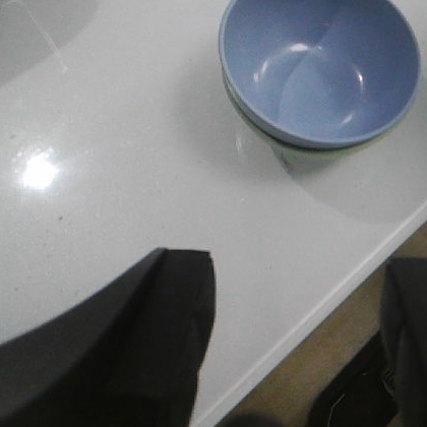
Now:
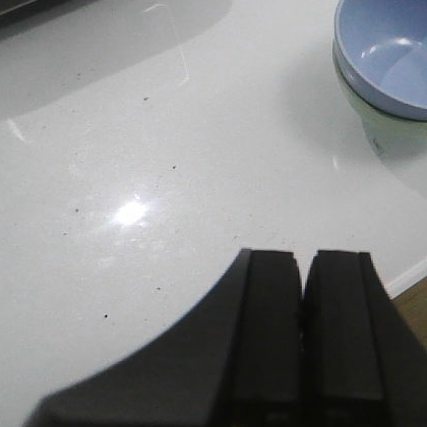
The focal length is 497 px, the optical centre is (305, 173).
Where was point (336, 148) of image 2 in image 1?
[242, 170]
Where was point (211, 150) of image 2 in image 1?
[104, 190]
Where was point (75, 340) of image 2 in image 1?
out of view
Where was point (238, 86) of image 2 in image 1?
[124, 108]
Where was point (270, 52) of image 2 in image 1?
[155, 60]
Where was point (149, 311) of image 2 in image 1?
hidden
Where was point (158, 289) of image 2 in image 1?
hidden
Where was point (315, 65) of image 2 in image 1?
[208, 72]
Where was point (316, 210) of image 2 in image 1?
[230, 245]
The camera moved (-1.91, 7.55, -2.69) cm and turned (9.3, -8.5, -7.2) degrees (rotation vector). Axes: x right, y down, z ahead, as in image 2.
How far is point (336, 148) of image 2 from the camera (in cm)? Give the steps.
Match in image 1: (242, 170)
Lens distortion: small
Without the rotation = (242, 170) rotated by (-9.3, 8.5, 7.2) degrees = (312, 248)
Shift in y = 248 − 148 = 100 px
Pixels from centre = 248 − 173 = 75 px
Depth = (focal length × move down − pixels from centre × move ahead) ÷ shift = (497 × 7.55 − 75 × (-2.69)) ÷ 100 = (3752.35 − (-201.75)) ÷ 100 = 3954.1 ÷ 100 = 39.5 cm
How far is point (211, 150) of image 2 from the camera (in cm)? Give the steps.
Match in image 1: (104, 190)
Lens distortion: small
Without the rotation = (104, 190) rotated by (-9.3, 8.5, 7.2) degrees = (178, 249)
Shift in y = 249 − 150 = 99 px
Pixels from centre = 249 − 173 = 76 px
Depth = (focal length × move down − pixels from centre × move ahead) ÷ shift = (497 × 7.55 − 76 × (-2.69)) ÷ 99 = (3752.35 − (-204.44)) ÷ 99 = 3956.79 ÷ 99 = 40.0 cm
